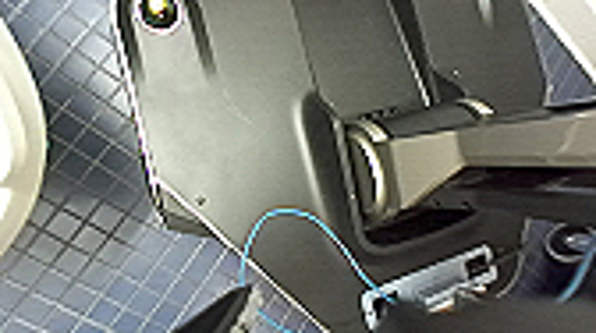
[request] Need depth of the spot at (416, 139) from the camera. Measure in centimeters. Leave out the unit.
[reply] 29.2
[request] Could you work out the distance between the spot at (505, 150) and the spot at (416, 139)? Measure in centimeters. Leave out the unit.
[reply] 7.8
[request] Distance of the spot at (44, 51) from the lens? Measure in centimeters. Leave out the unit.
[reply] 58.5
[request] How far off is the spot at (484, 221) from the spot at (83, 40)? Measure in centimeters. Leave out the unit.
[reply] 77.5
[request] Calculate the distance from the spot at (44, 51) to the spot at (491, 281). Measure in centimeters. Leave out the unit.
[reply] 86.0
